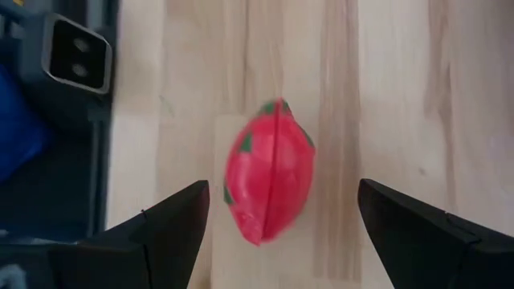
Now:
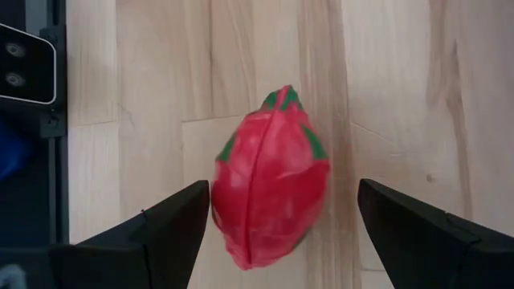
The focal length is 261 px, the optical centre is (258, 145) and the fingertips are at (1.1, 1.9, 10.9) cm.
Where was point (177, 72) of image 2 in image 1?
[214, 73]
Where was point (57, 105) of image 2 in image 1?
[105, 93]
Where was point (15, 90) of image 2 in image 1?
[76, 77]
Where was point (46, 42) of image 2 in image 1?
[103, 40]
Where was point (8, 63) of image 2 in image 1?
[74, 55]
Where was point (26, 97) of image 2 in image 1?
[84, 83]
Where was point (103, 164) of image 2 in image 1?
[142, 148]
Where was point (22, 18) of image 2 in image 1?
[83, 18]
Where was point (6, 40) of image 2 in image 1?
[74, 36]
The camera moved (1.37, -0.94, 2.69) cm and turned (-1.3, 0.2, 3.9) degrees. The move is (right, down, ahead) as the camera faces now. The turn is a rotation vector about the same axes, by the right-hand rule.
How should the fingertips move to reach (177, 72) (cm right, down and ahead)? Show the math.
Match in image 1: (214, 73)
Lens distortion: small
Corrected for the turn = (214, 73) rotated by (1.3, -0.2, -3.9) degrees = (208, 70)
Disparity in x = 208 − 177 = 31 px
Pixels from centre = 208 − 258 = -50 px
Depth = (focal length × move right − pixels from centre × move ahead) ÷ disparity = (261 × 1.37 − (-50) × 2.69) ÷ 31 = (357.57 − (-134.5)) ÷ 31 = 492.07 ÷ 31 = 15.9 cm
Right of the camera = (x − centre x) × depth ÷ focal length = (177 − 258) × 15.9 ÷ 261 = -4.9 cm
Down from the camera = (y − centre y) × depth ÷ focal length = (72 − 145) × 15.9 ÷ 261 = -4.4 cm
From the fingertips = (right, down, depth) − fingertips = (-4.9, -4.4, 15.9) − (1.1, 1.9, 10.9) = (-6.0, -6.3, 5.0) cm
Would closing now pinch that exact spot? no
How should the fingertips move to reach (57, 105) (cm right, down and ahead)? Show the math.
Match in image 1: (105, 93)
Lens distortion: small
Corrected for the turn = (105, 93) rotated by (1.3, -0.2, -3.9) degrees = (100, 97)
Disparity in x = 100 − 57 = 43 px
Pixels from centre = 100 − 258 = -158 px
Depth = (focal length × move right − pixels from centre × move ahead) ÷ disparity = (261 × 1.37 − (-158) × 2.69) ÷ 43 = (357.57 − (-425.02)) ÷ 43 = 782.59 ÷ 43 = 18.2 cm
Right of the camera ≈ -14.2 cm
Down from the camera ≈ -2.8 cm
From the fingertips = (right, down, depth) − fingertips = (-14.2, -2.8, 18.2) − (1.1, 1.9, 10.9) = (-15.3, -4.7, 7.3) cm
Would closing now pinch that exact spot? no
